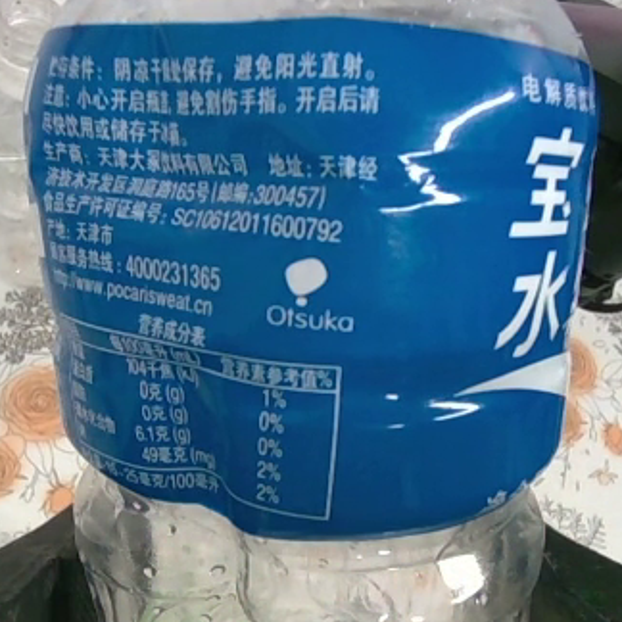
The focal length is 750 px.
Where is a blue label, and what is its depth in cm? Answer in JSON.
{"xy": [315, 221], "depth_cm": 6.4}
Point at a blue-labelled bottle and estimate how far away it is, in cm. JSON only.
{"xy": [311, 148], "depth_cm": 6.3}
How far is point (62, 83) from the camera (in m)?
0.071
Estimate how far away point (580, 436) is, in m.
0.469
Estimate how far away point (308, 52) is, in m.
0.061
